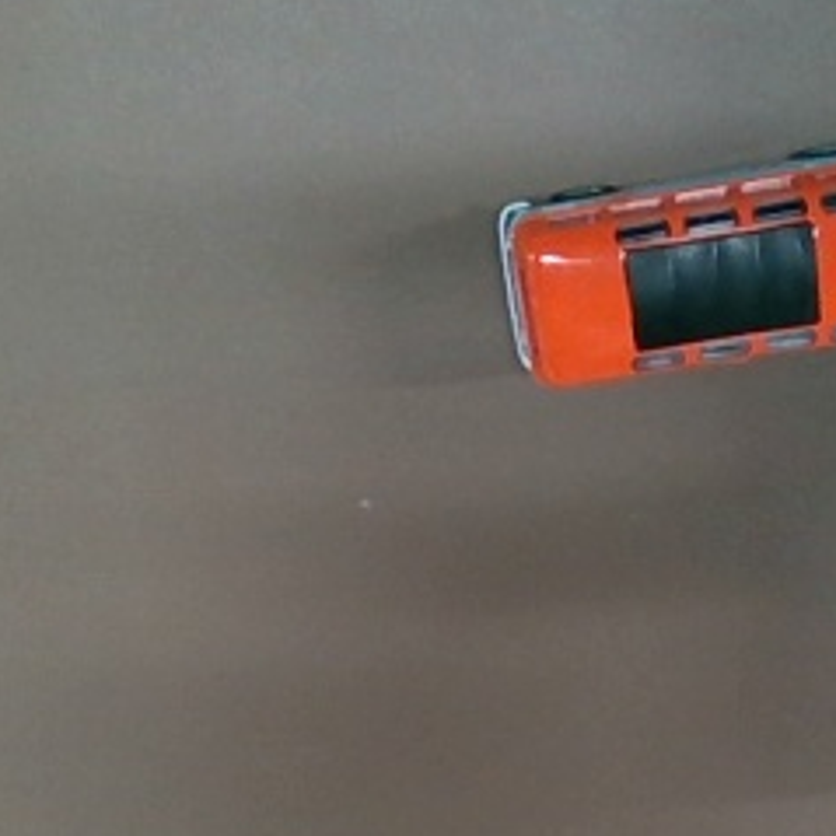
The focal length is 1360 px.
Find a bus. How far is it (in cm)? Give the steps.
Pixel: (722, 274)
Endpoints: (708, 176), (740, 362)
Size in the image = sqrt((740 - 708)^2 + (362 - 176)^2) = 189 px
Actual size: about 5.0 cm
Distance from the camera = focal length * actual size / size in the image = 1360 * 5.0 / 189 = 36.0 cm
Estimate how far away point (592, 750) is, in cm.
47.5
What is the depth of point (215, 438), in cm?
42.8
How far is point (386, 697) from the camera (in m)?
0.47
